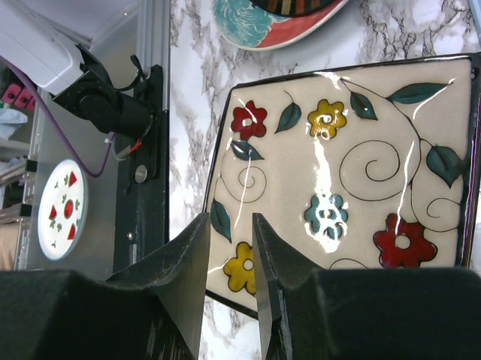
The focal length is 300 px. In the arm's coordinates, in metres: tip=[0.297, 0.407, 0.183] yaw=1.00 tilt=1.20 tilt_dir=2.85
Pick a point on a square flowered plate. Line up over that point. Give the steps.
Square flowered plate: pixel (356, 159)
Spot straight below the gripper: (314, 232)
Error right in the image ≈ 0.039 m
Error up in the image ≈ 0.054 m
Image right, in the arm's axes = (cos(yaw), sin(yaw)) = (cos(1.00), sin(1.00)) = (0.540, 0.841)
Image up, in the arm's axes = (-sin(yaw), cos(yaw)) = (-0.841, 0.540)
Move = error right * image right + error up * image up = 0.039 * (0.540, 0.841) + 0.054 * (-0.841, 0.540) = (-0.024, 0.062) m
Goal = tip + move = (0.297, 0.407) + (-0.024, 0.062) = (0.273, 0.469) m
Length of the move = sqrt((-0.024)^2 + 0.062^2) = 0.066 m
Lined up already (within 0.02 m)? 0.066 >= 0.02, so no
